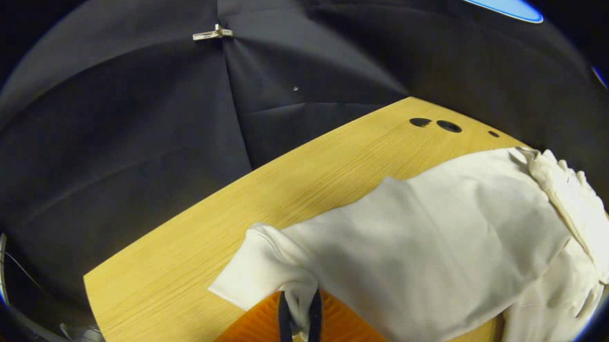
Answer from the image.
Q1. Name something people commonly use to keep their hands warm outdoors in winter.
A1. mittens

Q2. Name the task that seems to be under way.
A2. handling or folding a cloth

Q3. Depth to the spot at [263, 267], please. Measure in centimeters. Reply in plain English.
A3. Roughly 14.2 cm.

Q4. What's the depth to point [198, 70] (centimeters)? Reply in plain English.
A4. I'd estimate 45.1 cm.

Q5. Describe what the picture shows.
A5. An orange gripper is at a piece of white fabric spread over a light wooden surface, with dark material hanging behind it.

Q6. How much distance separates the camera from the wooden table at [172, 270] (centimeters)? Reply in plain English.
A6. Its depth is about 15.0 cm.

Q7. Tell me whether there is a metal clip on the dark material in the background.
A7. Yes, there is a metal clip on it.

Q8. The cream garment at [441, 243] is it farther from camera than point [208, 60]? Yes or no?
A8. No.

